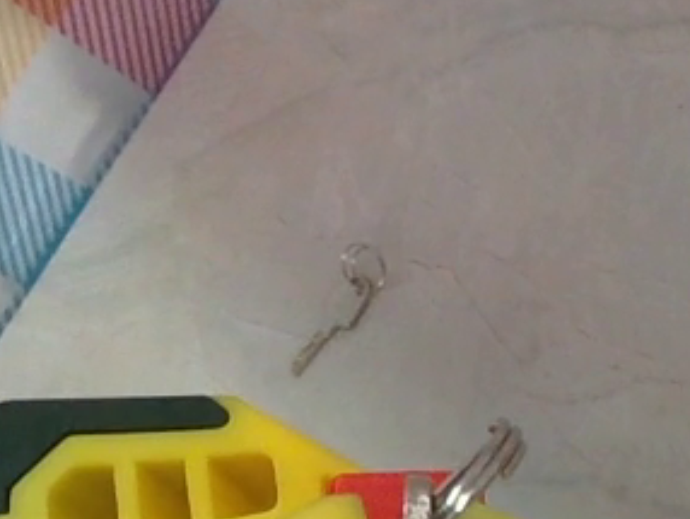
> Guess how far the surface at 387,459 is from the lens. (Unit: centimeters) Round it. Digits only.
36
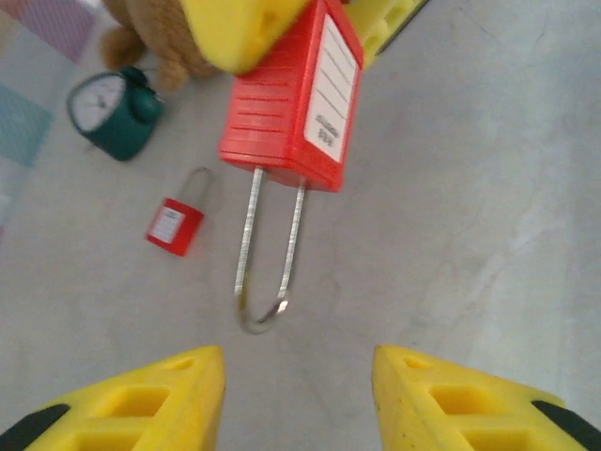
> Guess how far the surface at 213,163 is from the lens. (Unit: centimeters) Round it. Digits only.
37
